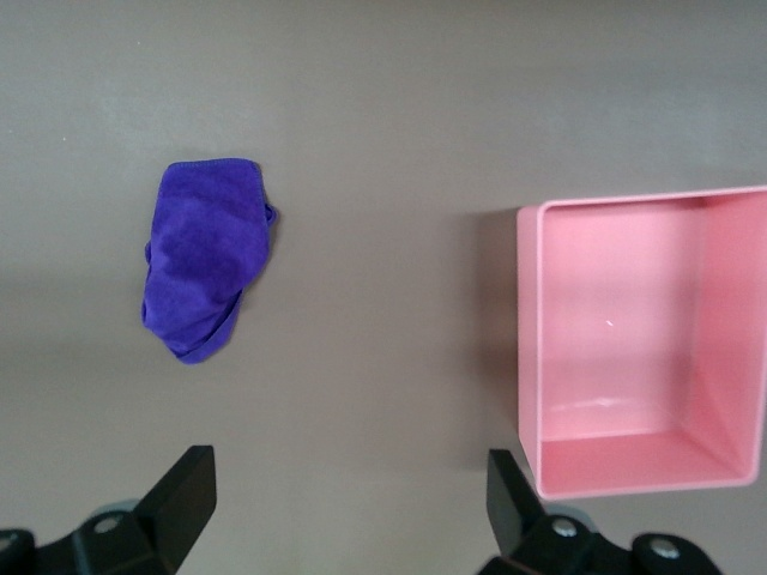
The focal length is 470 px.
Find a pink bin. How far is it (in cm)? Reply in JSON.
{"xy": [642, 288], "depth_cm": 55.1}
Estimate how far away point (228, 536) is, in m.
0.612
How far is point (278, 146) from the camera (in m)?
0.513
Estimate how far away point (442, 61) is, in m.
0.497
